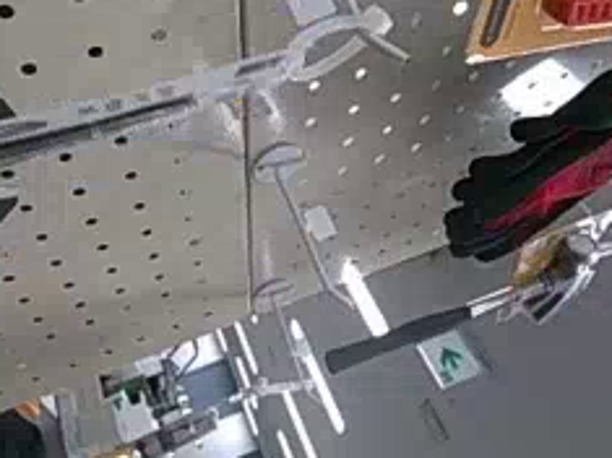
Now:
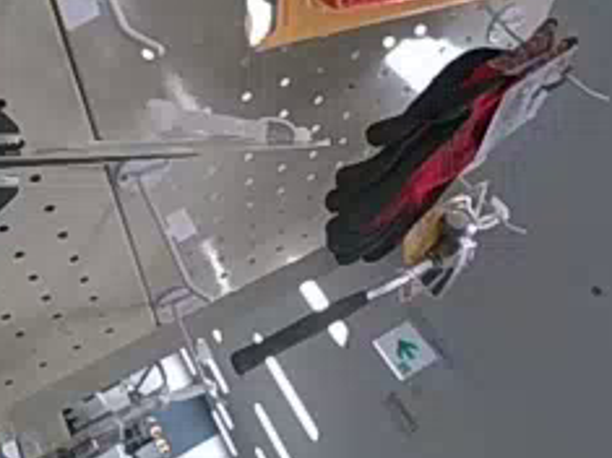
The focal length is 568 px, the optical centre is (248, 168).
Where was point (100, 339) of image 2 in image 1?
[198, 321]
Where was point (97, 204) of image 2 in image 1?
[228, 191]
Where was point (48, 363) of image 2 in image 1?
[145, 337]
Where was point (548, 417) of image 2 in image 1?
[596, 451]
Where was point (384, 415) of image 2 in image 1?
[418, 420]
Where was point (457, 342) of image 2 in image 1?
[506, 359]
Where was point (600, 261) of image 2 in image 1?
out of view
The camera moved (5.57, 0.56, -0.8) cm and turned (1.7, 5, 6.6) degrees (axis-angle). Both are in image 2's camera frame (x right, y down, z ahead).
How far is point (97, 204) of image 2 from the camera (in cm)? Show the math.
Match in image 1: (228, 191)
Lens distortion: small
Corrected for the turn = (228, 191) rotated by (-1.7, -5, -6.6) degrees = (182, 213)
Parallax in x = 182 - 97 = 85 px
Pixels from centre = 182 - 248 = -66 px
Depth = (focal length · move right - pixels from centre · move ahead) / parallax = (568 · 5.57 - (-66) · (-0.8)) / 85 = (3163.76 - 52.8) / 85 = 3110.96 / 85 = 36.6 cm
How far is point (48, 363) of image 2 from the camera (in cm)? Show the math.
Match in image 1: (145, 337)
Lens distortion: small
Corrected for the turn = (145, 337) rotated by (-1.7, -5, -6.6) degrees = (114, 373)
Parallax in x = 114 - 48 = 66 px
Pixels from centre = 114 - 248 = -134 px
Depth = (focal length · move right - pixels from centre · move ahead) / parallax = (568 · 5.57 - (-134) · (-0.8)) / 66 = (3163.76 - 107.2) / 66 = 3056.56 / 66 = 46.3 cm
